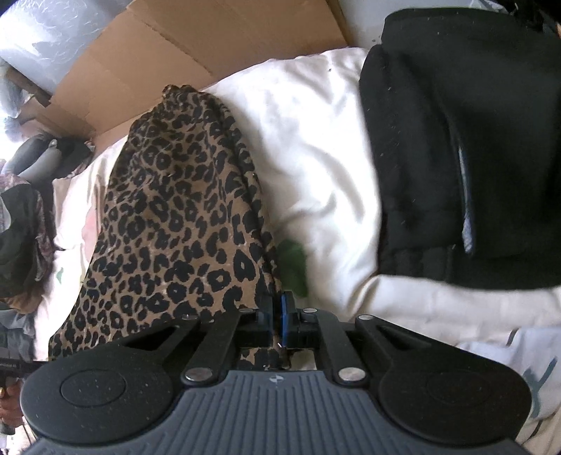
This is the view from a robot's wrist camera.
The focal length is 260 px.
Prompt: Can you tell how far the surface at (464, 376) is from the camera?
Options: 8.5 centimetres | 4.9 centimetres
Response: 4.9 centimetres

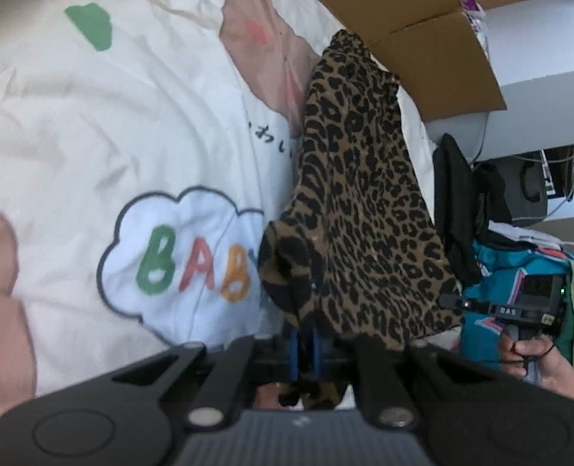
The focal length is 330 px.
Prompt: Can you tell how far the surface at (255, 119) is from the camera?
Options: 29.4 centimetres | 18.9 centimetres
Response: 29.4 centimetres

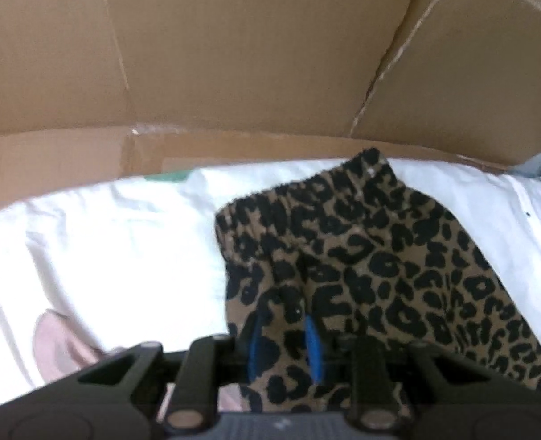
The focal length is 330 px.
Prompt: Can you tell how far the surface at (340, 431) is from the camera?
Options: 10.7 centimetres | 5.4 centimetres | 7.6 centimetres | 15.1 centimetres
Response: 5.4 centimetres

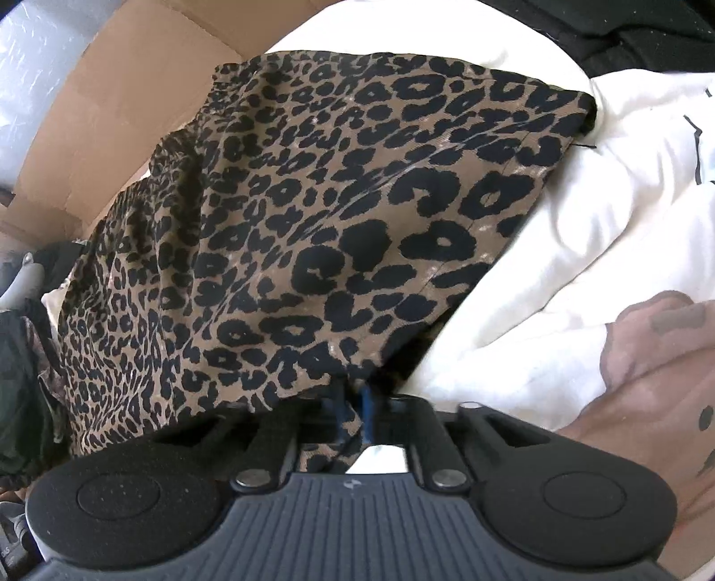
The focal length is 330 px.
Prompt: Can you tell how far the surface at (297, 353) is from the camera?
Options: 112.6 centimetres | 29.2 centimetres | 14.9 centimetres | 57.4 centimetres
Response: 14.9 centimetres

